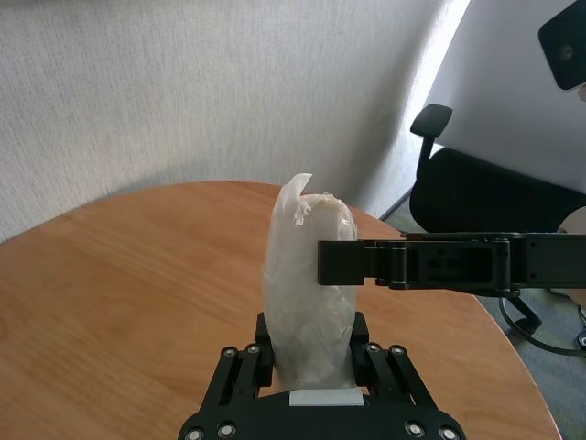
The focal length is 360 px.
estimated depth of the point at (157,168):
20.9 in
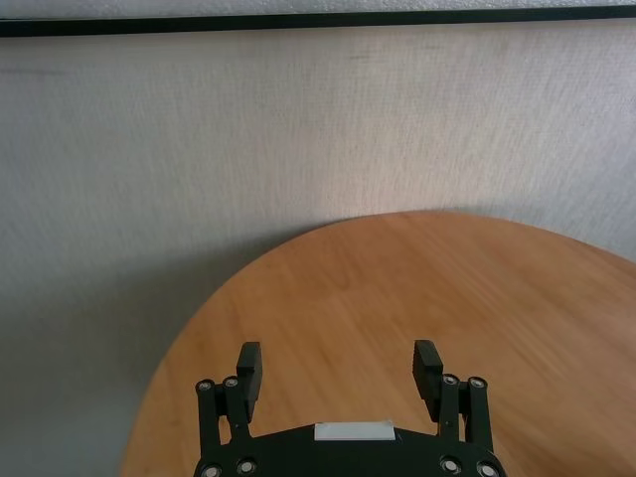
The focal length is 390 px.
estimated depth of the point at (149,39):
14.1 in
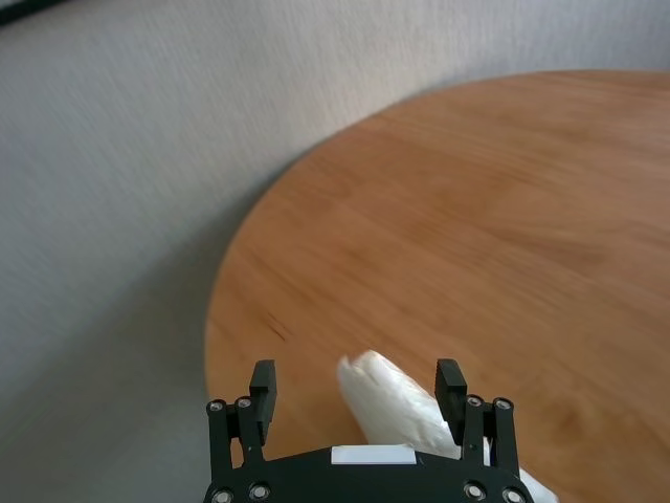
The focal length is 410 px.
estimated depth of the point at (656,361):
10.2 in
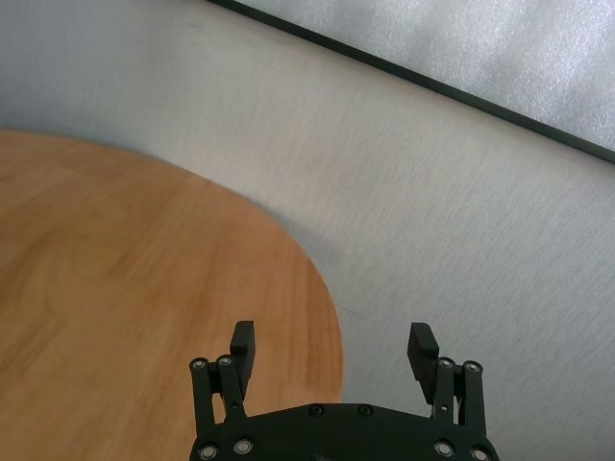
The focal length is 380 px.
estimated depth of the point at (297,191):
22.2 in
